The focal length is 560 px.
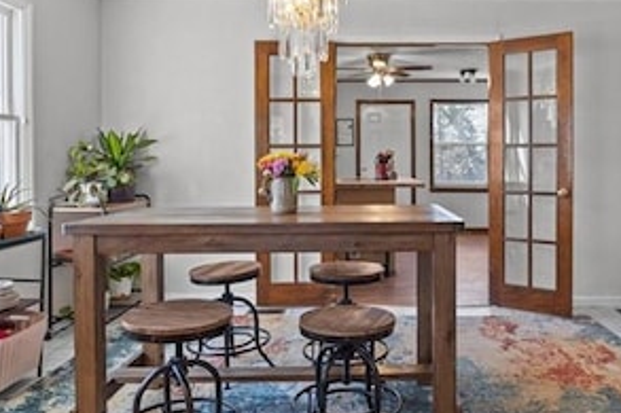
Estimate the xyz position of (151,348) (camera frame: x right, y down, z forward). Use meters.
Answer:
(-0.80, 0.73, 3.11)

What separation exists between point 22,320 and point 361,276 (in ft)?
5.93

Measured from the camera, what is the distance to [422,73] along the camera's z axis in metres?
7.99

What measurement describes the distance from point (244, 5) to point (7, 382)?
10.3 ft

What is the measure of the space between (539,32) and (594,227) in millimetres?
1663

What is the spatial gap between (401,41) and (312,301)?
2234 millimetres

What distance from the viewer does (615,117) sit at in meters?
4.32

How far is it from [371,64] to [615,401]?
5134 millimetres

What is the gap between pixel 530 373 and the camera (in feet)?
10.0

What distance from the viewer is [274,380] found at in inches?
98.6

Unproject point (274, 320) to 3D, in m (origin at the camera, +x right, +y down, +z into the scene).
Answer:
(-0.23, 0.82, 4.22)

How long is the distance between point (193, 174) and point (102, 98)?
98cm

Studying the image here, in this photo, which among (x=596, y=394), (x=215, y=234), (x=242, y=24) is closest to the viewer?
(x=215, y=234)

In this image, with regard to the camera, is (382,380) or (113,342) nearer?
(382,380)

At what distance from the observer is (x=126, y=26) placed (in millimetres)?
4770

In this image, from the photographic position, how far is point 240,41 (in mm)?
4688

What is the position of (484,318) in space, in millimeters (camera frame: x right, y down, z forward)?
(1309, 822, 4125)

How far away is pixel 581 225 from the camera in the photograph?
4427 millimetres

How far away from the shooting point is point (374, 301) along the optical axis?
4826mm

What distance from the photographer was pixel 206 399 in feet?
9.36

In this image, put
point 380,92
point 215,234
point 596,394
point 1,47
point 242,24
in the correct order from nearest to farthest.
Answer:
point 215,234 < point 596,394 < point 1,47 < point 242,24 < point 380,92

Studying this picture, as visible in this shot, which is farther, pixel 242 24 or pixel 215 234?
pixel 242 24

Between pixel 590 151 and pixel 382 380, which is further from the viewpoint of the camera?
pixel 590 151
